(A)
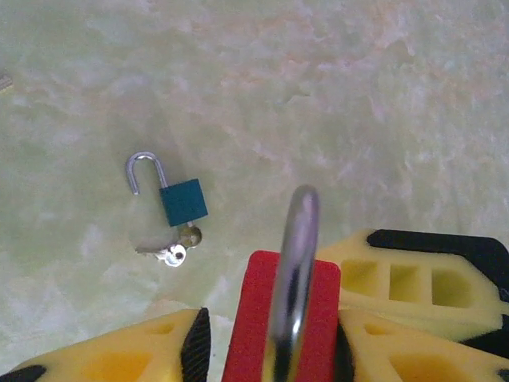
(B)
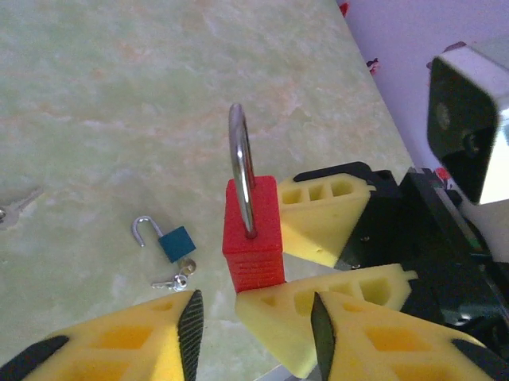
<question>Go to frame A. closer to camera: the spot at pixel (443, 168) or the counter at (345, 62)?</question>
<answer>The counter at (345, 62).</answer>
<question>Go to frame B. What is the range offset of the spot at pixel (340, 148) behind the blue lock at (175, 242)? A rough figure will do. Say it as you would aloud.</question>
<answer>Twenty-two centimetres.</answer>
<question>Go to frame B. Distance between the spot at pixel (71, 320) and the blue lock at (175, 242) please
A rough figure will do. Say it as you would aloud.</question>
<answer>Nine centimetres.</answer>
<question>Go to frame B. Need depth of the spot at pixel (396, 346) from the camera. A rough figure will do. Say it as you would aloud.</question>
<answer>Seven centimetres.</answer>
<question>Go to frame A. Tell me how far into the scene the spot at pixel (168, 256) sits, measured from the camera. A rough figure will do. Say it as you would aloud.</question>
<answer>Twenty-four centimetres.</answer>
